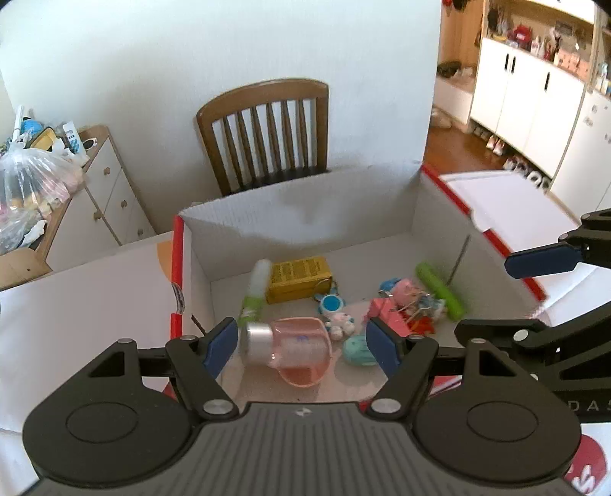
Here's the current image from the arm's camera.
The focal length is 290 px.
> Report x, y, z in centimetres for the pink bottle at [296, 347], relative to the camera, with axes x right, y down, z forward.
(-0.5, 7.4, 22.3)
